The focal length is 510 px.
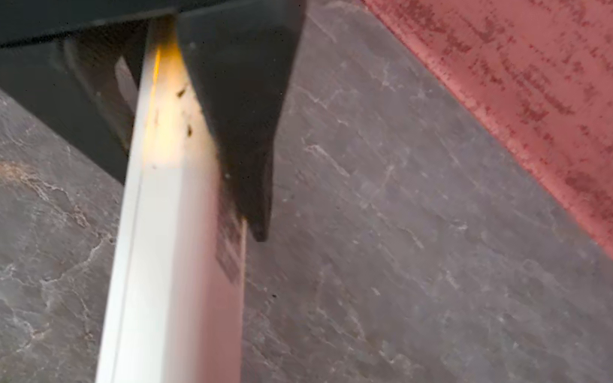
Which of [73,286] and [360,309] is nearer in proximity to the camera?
[73,286]

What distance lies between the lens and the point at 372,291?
13.68 inches

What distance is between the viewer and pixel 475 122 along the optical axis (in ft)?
1.615

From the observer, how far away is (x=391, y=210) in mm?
390

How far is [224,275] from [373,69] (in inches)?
14.54

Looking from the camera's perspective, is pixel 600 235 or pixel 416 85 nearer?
pixel 416 85

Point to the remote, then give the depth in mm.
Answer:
(174, 339), 89 mm

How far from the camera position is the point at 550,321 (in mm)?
426

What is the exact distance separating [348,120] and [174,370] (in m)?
0.335

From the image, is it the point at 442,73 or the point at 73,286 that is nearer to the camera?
the point at 73,286

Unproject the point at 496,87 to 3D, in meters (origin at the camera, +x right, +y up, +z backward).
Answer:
(0.161, 0.087, -0.508)

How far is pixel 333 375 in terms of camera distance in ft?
0.997

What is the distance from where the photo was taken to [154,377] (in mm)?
86

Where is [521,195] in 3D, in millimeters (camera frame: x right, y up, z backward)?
(171, -3, -478)

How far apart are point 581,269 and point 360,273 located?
0.717ft

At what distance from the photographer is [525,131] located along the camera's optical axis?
516 millimetres

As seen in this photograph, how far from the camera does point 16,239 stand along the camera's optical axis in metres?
0.234

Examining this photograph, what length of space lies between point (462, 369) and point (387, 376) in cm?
6.1
